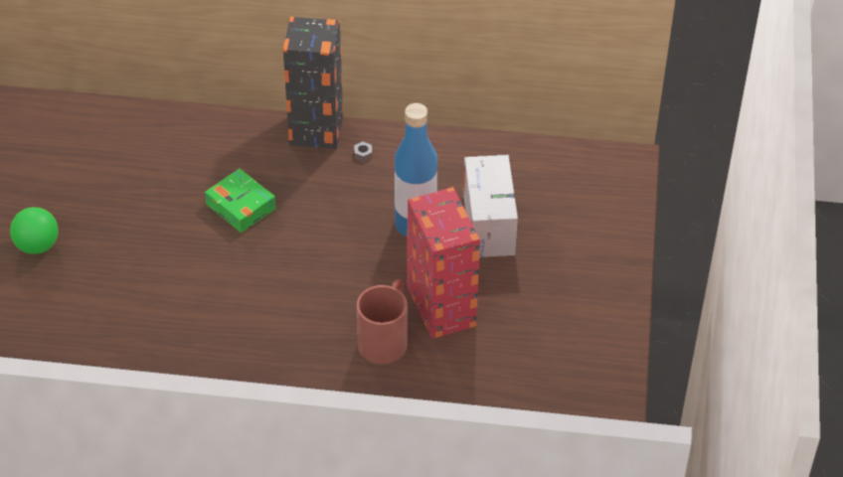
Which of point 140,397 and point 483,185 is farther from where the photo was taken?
point 483,185

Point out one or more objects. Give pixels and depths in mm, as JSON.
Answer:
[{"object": "mug", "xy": [383, 323], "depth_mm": 2524}]

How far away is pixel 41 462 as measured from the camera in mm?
2032

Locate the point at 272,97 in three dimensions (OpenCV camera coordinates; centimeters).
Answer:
(-26.1, -24.7, 331.6)

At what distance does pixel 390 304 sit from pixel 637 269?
0.373 m

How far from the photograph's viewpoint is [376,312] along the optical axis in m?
2.605

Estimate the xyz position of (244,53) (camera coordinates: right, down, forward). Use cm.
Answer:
(-30.5, -31.8, 324.1)

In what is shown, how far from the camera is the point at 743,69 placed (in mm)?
4106

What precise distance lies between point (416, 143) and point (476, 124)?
2.319ft

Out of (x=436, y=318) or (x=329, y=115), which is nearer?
(x=436, y=318)

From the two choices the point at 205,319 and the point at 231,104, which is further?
the point at 231,104

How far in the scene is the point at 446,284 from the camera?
8.329 ft

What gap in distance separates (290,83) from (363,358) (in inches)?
17.21

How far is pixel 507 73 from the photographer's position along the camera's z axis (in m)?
3.202

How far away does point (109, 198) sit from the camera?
2.785m

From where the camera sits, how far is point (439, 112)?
10.806 ft

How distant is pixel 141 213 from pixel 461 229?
0.534 meters

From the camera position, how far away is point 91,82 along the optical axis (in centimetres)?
334.2
